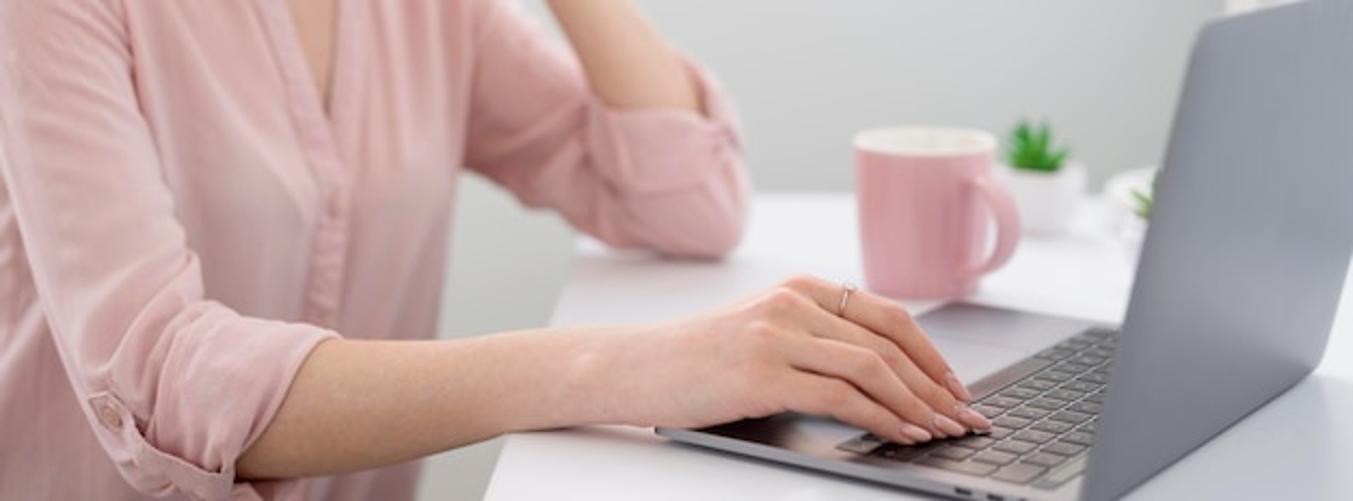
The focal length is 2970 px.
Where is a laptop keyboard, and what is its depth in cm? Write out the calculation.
Position in the image: (1025, 420)
Edges: (839, 448), (1107, 378)
Apparent span = √((1107 − 839)² + (448 − 378)²) = 277 px
Physical span ≈ 14.0 cm
Depth = focal length × physical span / apparent span = 2970 × 14.0 / 277 = 150.1 cm
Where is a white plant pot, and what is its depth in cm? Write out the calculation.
Position in the image: (1047, 197)
Edges: (1010, 193), (1083, 197)
Apparent span = √((1083 − 1010)² + (197 − 193)²) = 73 px
Physical span ≈ 5.0 cm
Depth = focal length × physical span / apparent span = 2970 × 5.0 / 73 = 203.4 cm
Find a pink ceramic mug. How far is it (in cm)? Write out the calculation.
Position in the image: (930, 210)
Edges: (911, 128), (952, 296)
Apparent span = √((952 − 911)² + (296 − 128)²) = 173 px
Physical span ≈ 10.7 cm
Depth = focal length × physical span / apparent span = 2970 × 10.7 / 173 = 183.7 cm
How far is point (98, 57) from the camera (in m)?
1.677
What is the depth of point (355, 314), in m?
1.903
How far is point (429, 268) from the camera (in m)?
1.965
